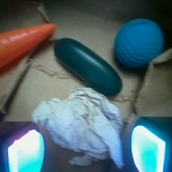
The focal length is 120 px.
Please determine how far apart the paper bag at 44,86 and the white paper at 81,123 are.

2.2 inches.

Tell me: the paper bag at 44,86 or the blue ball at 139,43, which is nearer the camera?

The blue ball.

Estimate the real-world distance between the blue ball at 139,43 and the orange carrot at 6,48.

4.0 inches.

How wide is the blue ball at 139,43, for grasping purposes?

1.5 inches.

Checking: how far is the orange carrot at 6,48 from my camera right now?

3.6 inches.

